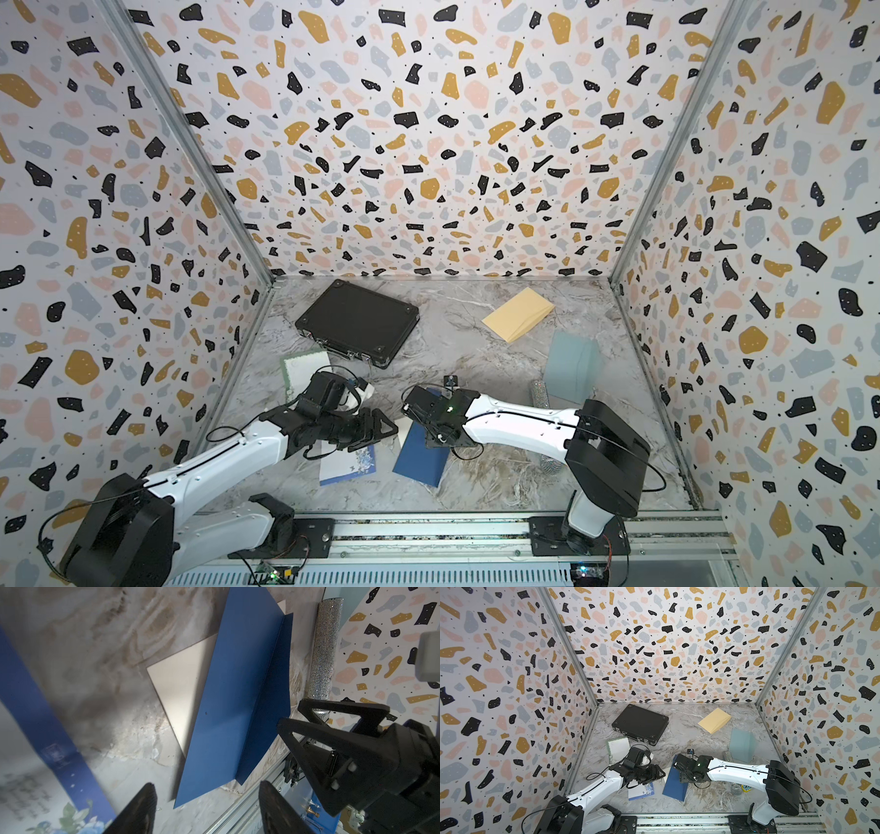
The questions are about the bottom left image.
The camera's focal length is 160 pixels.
What is the projected distance from the fingertips to the tube seen at column 326, row 645 along the approach direction? (in centimetres) Roughly is fine. Reply in plain English.
Answer: The remaining forward travel before the fingers are even with the tube seen at column 326, row 645 is 27 centimeters.
to reach the card seen at column 14, row 772 the gripper should move how much each direction in its frame
(in centimetres) Roughly is fine. Reply in plain English.
Answer: Using the gripper's own axes, the move from the fingertips to the card seen at column 14, row 772 is 10 centimeters left, 2 centimeters up and 0 centimeters back.
In the left-right direction, how far is the tube seen at column 326, row 645 from the fingers? (in centimetres) Roughly is fine. Reply in plain English.
Answer: With respect to the gripper tips, the lateral displacement of the tube seen at column 326, row 645 is 24 centimeters right.
